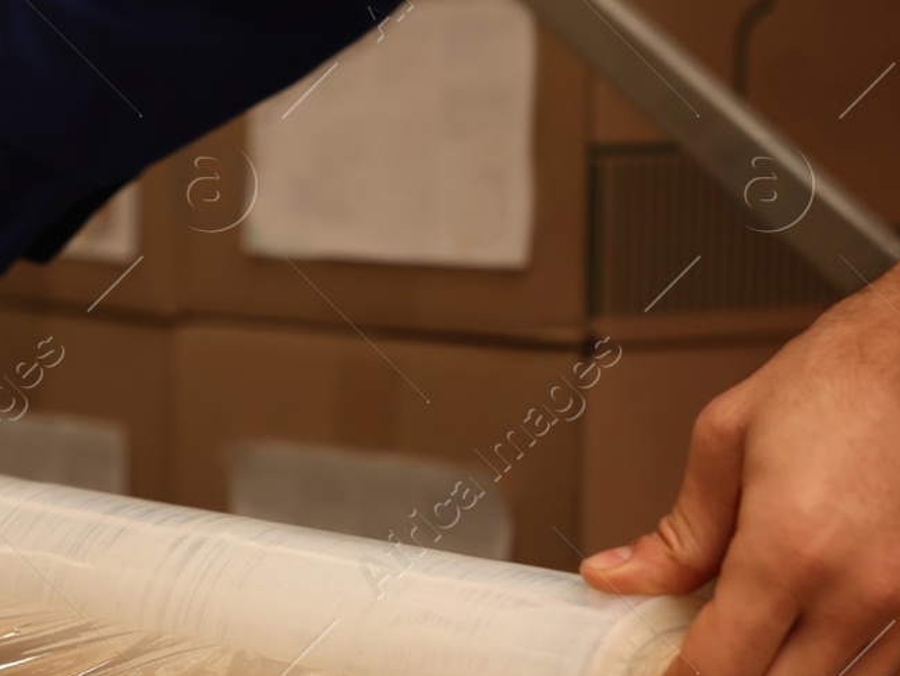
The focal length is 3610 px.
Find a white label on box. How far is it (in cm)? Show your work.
Location: (407, 144)
Endpoints: (254, 252), (534, 52)
Span in the image = √((534 − 254)² + (252 − 52)²) = 344 px
True span ≈ 19.0 cm
Distance = focal length × true span / span in the image = 3610 × 19.0 / 344 = 199.4 cm
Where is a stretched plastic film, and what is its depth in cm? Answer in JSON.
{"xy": [255, 632], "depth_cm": 138.7}
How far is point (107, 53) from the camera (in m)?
1.65
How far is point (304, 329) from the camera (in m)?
2.03
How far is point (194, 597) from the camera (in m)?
1.41
